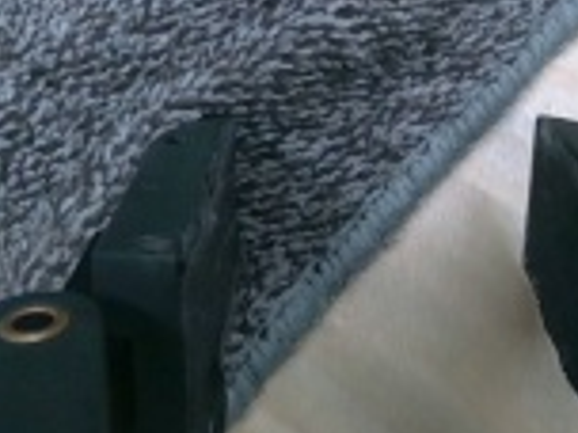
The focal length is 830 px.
Question: Depth check: is point x=256, y=17 in front of point x=211, y=199 from the camera's point of view?
Answer: No

Question: Looking at this photo, what's the depth of point x=541, y=229?
Answer: 9.1 centimetres

Question: How far from the camera would you say point x=1, y=24 is?
Answer: 10.6 centimetres

Question: I'd like to know the distance between point x=1, y=24 and point x=173, y=100.
Answer: 2.6 centimetres

